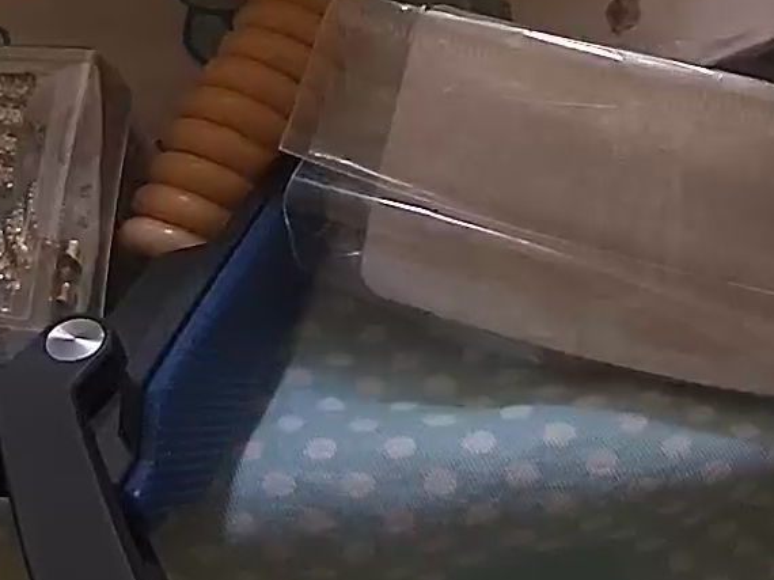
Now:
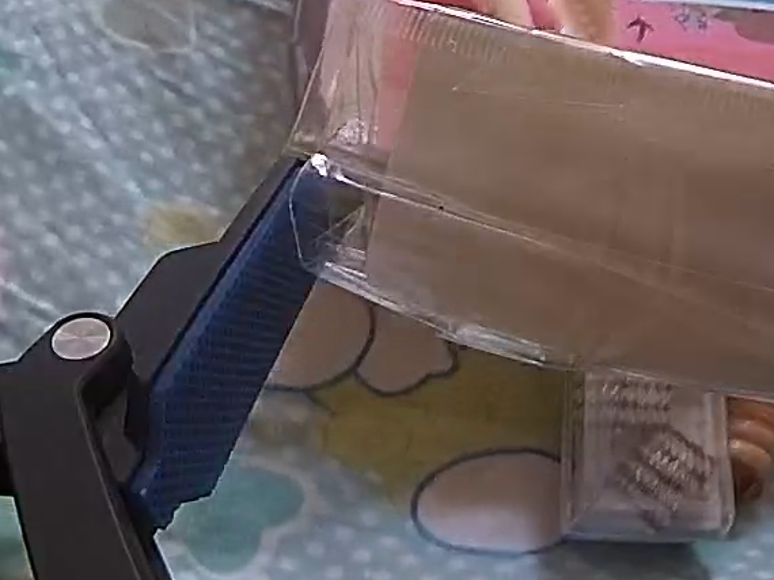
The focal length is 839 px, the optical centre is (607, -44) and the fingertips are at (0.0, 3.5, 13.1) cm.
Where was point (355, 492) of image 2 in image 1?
out of view
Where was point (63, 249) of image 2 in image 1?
out of view
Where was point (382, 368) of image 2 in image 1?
out of view
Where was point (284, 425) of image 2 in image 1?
out of view
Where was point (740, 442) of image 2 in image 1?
[150, 223]
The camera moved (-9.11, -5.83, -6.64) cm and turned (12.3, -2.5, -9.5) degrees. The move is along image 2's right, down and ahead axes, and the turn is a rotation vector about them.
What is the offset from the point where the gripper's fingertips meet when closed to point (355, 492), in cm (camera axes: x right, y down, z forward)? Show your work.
Match in image 1: out of view, so can't triangulate
Depth by eye ≈ 13.8 cm
Right of the camera ≈ -5.1 cm
Down from the camera ≈ 10.8 cm
Offset = (right, down, depth) - fingertips = (-5.1, 10.8, 13.8) - (0.0, 3.5, 13.1) = (-5.1, 7.3, 0.7) cm
Would closing now pinch that exact spot? no
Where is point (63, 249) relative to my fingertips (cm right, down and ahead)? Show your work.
Match in image 1: out of view, so can't triangulate
Depth by eye ≈ 15.5 cm
Right of the camera ≈ -12.6 cm
Down from the camera ≈ 6.8 cm
Offset = (right, down, depth) - fingertips = (-12.6, 6.8, 15.5) - (0.0, 3.5, 13.1) = (-12.6, 3.3, 2.4) cm
Would closing now pinch that exact spot? no
